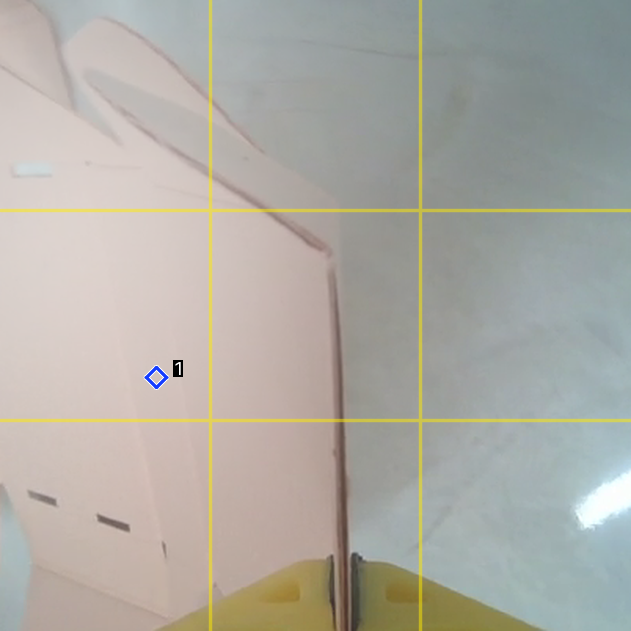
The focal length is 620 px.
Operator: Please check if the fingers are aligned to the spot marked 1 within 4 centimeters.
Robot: No
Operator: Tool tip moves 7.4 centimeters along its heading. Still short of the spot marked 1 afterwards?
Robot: Yes
